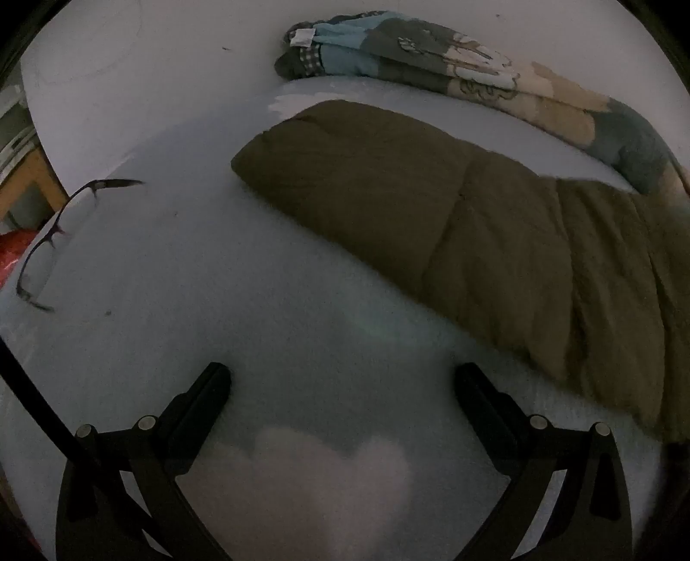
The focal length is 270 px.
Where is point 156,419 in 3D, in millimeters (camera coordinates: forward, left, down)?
(63, 61, 42)

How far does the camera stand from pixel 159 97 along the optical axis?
258 millimetres

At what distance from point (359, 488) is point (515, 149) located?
0.322 metres

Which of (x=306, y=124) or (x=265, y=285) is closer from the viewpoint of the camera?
(x=265, y=285)

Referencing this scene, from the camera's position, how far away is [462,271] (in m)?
0.100

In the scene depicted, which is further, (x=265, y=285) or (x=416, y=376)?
(x=265, y=285)

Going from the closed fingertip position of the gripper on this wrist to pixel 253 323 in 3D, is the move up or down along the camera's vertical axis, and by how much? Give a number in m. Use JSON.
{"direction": "up", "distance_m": 0.020}

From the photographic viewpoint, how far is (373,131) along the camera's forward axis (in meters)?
0.153

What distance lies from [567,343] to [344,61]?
525 millimetres

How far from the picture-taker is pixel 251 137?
226 millimetres

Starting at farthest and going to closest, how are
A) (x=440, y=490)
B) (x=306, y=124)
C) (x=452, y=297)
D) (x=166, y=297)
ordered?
(x=306, y=124), (x=166, y=297), (x=452, y=297), (x=440, y=490)

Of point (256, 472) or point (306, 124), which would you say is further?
point (306, 124)

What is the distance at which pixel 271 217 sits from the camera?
0.498 feet

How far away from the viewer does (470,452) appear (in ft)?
0.256

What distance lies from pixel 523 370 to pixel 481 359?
0.023 metres

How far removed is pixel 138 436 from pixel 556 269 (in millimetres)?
172

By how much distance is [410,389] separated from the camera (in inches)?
3.72

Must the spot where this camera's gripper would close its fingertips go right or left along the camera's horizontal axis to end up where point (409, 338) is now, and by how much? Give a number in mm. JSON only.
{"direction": "right", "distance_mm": 27}

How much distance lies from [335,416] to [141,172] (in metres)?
0.302

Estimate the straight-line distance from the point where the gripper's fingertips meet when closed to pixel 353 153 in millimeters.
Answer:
114

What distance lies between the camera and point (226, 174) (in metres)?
0.186

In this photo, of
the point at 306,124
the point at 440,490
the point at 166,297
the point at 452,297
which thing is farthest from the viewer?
the point at 306,124

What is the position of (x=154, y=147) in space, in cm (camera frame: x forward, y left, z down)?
(24.6, 24.9, -18.7)

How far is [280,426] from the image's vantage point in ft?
0.289

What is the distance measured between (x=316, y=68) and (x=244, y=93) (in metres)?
0.148

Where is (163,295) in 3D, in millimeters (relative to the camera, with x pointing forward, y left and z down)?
(122, 99, 3)

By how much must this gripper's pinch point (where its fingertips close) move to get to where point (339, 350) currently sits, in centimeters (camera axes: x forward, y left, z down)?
(-2.5, 0.2, -1.1)
